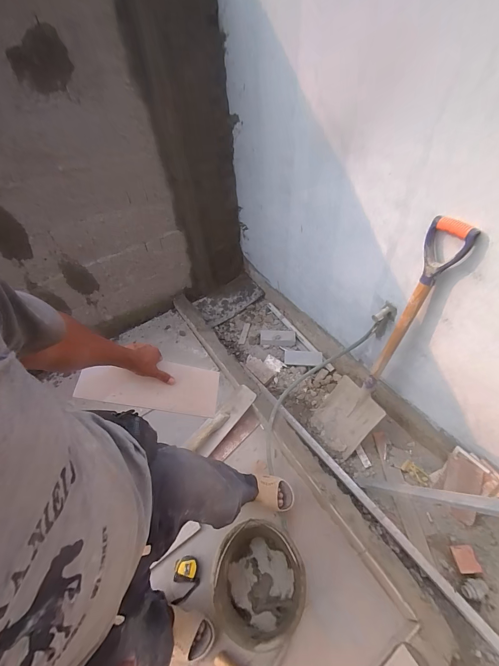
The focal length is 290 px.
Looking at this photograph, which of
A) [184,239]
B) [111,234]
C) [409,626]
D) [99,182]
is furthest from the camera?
[184,239]

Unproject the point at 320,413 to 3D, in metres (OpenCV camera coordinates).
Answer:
(0.341, 0.382, 1.381)

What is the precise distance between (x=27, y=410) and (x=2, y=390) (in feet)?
0.078

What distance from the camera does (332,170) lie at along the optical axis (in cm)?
110.1

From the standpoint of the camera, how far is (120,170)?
118.1 centimetres

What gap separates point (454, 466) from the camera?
1.034 m

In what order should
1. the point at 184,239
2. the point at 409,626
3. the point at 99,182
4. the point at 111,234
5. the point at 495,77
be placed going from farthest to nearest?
the point at 184,239
the point at 111,234
the point at 99,182
the point at 409,626
the point at 495,77

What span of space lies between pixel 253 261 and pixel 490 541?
1.613 metres

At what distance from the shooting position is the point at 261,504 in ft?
3.339

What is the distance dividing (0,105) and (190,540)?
1577mm

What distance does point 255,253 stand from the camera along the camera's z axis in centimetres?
173.0

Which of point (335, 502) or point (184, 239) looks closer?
point (335, 502)

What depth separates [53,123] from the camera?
98.6cm

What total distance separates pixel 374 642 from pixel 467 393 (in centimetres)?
78.4

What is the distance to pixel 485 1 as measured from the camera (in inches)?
19.79

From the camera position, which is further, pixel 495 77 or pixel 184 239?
pixel 184 239

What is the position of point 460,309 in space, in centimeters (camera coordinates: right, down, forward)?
(61.3, -6.9, 84.0)

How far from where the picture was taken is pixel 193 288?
5.787 ft

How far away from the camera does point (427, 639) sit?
800 millimetres

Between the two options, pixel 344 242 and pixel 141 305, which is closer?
pixel 344 242

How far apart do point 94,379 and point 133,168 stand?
0.934 m

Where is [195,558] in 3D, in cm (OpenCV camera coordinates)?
(-18.5, 77.7, 99.7)

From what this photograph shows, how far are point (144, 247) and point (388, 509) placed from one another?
1.574m
